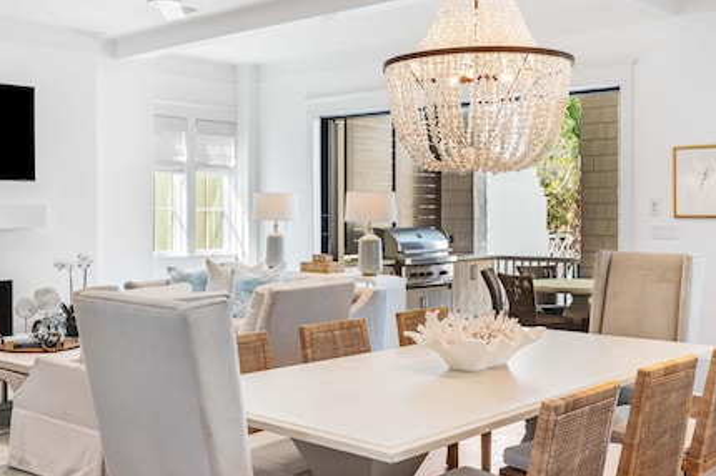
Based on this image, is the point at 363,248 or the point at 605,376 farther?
the point at 363,248

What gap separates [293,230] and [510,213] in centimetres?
262

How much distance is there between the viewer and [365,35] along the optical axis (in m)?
7.49

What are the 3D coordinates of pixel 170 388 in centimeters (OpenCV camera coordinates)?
(-45, 36, 211)

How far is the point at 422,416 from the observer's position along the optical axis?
8.07 feet

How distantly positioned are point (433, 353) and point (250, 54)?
5.26m

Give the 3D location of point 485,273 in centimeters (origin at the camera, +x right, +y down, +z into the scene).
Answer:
(99, 28, 702)

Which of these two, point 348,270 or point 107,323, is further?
point 348,270

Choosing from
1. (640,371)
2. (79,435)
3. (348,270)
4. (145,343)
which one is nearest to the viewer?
(145,343)

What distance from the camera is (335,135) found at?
8.78 metres

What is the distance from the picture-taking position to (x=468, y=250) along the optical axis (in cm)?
957

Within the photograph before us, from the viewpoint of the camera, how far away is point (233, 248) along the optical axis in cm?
883

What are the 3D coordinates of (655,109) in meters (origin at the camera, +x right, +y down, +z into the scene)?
(2.07, -0.90, 6.32)

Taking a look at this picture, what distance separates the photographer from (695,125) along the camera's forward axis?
6158 millimetres

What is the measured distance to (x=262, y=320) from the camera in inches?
170

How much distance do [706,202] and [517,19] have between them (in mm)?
3509

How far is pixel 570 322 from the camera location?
6.55m

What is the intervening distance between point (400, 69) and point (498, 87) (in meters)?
0.35

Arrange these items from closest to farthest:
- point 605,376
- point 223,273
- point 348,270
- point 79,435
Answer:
point 605,376
point 79,435
point 223,273
point 348,270

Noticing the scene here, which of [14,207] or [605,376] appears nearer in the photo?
[605,376]

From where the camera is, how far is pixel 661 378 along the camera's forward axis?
2.62m

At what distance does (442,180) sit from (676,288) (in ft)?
18.7

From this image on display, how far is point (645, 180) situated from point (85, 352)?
4950 mm
